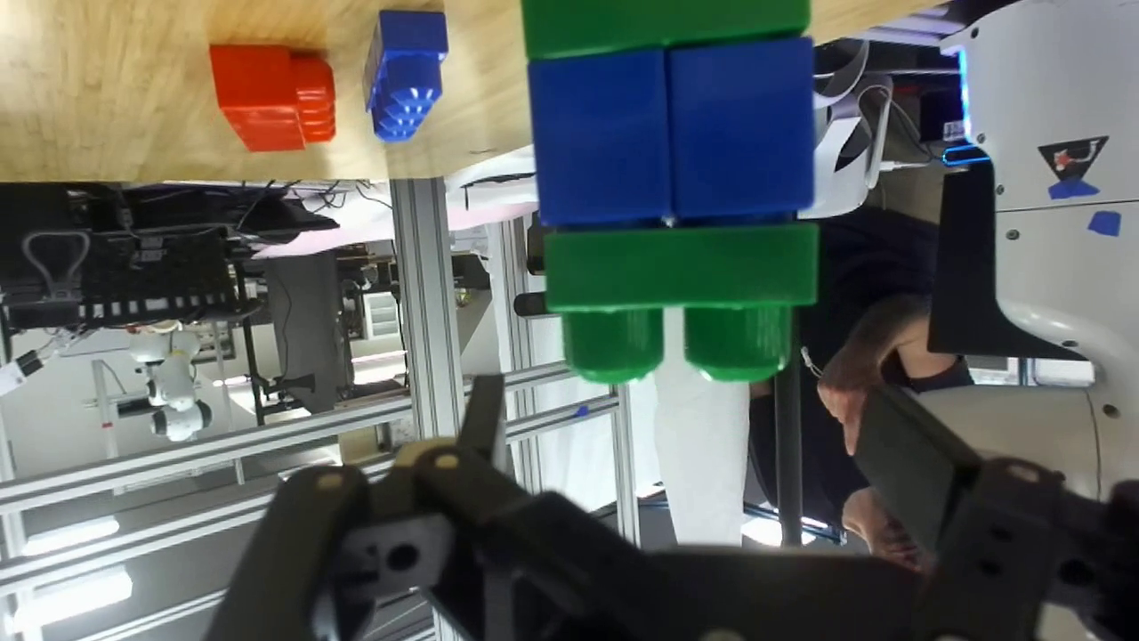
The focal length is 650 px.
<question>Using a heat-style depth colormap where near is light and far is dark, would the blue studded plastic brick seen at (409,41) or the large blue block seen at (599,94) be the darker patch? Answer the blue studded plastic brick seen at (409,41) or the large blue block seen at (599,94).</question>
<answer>The blue studded plastic brick</answer>
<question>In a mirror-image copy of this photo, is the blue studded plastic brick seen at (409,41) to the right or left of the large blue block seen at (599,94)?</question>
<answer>Right</answer>
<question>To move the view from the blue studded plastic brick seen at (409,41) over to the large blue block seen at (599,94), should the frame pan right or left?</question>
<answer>Right</answer>
